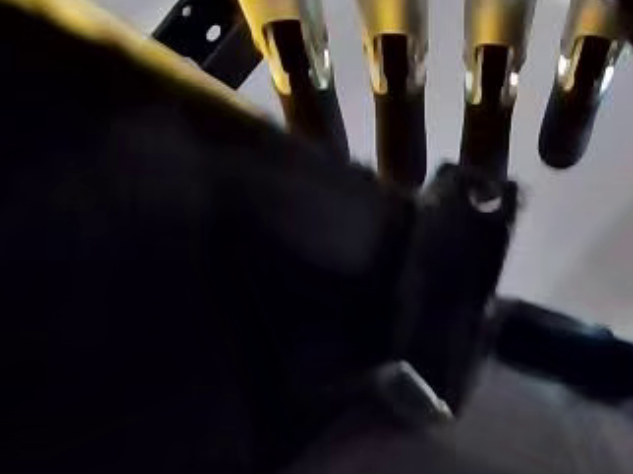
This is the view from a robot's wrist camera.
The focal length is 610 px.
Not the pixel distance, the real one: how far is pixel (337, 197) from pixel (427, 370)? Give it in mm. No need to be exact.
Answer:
27
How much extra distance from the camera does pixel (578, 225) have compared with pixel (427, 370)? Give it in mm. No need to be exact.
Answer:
465
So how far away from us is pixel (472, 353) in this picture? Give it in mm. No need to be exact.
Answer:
87
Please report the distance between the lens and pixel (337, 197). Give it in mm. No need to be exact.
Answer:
85
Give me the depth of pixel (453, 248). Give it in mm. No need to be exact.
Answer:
91
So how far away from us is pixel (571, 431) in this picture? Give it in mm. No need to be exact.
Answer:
73
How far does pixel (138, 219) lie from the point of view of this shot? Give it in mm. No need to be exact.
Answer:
74
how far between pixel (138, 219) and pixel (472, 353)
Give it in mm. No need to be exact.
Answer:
48
